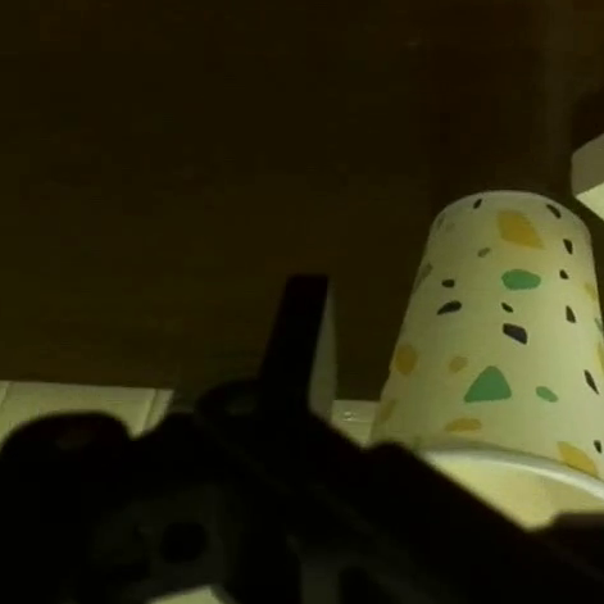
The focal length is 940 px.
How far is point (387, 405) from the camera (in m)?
0.28
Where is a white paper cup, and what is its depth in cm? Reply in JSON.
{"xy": [496, 400], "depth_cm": 25.8}
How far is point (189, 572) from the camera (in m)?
0.12
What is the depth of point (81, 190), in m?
0.36
